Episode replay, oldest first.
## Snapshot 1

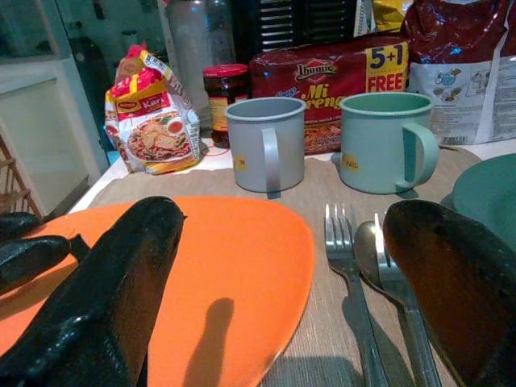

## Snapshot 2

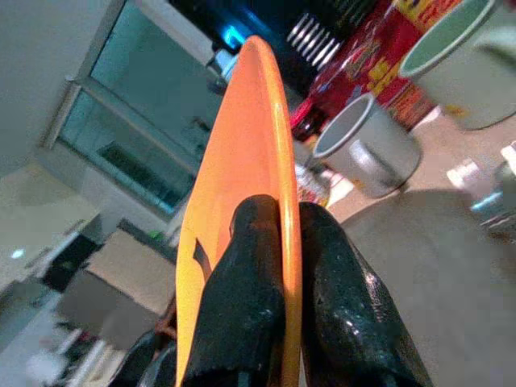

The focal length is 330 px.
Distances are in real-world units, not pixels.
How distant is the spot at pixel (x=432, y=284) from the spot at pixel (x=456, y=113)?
154 mm
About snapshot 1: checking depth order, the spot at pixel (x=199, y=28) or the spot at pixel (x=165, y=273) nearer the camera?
The spot at pixel (x=165, y=273)
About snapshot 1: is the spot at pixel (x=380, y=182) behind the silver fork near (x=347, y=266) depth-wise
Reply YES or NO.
YES
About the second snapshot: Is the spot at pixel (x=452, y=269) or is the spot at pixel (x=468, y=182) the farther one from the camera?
The spot at pixel (x=468, y=182)
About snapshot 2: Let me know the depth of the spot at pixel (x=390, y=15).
344 mm
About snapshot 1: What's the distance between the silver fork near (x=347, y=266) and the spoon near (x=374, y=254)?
20 mm
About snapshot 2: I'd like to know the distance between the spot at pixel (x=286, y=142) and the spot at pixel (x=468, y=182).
217 mm
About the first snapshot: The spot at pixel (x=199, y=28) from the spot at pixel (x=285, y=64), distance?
161 mm
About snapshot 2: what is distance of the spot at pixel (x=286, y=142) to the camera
80 mm
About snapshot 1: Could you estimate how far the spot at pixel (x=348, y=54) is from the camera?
369 mm
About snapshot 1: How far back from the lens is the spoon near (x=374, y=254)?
222 mm
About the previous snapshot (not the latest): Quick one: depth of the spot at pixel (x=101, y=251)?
68 mm
